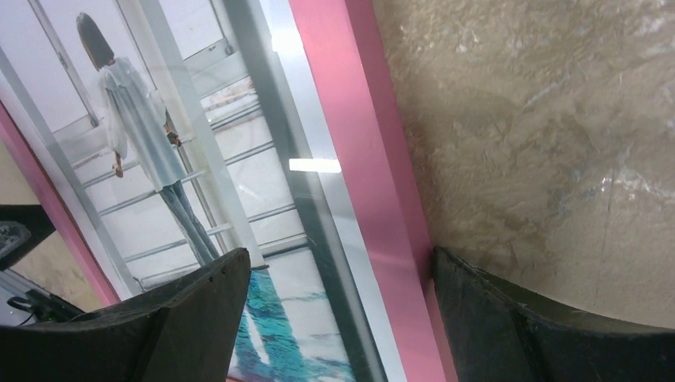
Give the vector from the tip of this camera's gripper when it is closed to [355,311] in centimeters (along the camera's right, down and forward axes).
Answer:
(0.8, 3.5, 3.6)

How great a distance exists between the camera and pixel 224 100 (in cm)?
16.7

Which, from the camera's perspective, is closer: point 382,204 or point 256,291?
point 382,204

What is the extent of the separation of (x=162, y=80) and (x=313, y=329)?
164 millimetres

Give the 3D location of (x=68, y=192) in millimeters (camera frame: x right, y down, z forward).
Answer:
(-236, -2, 292)

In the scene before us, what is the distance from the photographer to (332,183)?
155 millimetres

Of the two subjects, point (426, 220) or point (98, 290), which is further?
point (98, 290)

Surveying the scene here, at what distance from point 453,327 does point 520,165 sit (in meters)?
0.06

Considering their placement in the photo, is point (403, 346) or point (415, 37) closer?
point (415, 37)

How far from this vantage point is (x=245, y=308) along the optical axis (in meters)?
0.24

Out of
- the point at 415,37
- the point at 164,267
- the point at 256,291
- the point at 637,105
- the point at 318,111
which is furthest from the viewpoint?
the point at 164,267

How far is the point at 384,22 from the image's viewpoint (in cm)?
12.2

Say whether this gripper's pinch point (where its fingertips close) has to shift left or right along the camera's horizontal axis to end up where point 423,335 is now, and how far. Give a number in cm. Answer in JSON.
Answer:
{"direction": "right", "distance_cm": 3.7}

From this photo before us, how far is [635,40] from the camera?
93 millimetres

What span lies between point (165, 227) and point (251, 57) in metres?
0.15

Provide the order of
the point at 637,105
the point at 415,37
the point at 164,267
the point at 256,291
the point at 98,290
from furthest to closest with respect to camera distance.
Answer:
1. the point at 98,290
2. the point at 164,267
3. the point at 256,291
4. the point at 415,37
5. the point at 637,105

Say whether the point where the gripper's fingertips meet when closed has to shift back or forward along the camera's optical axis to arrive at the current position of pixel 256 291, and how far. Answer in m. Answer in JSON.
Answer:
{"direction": "forward", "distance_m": 0.073}

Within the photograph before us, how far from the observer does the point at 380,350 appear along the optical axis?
0.19 m

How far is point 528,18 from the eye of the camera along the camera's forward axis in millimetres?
102

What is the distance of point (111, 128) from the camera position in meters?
0.22

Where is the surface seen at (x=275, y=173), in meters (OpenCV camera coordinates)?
(-0.034, -0.011, 0.170)

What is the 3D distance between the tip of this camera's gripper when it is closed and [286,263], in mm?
56

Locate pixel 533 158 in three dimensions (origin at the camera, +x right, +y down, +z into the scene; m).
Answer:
(0.065, -0.013, 0.118)

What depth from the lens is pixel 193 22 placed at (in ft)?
0.51

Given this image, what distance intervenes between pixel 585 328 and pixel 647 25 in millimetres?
83

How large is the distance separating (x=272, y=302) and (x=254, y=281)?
0.058ft
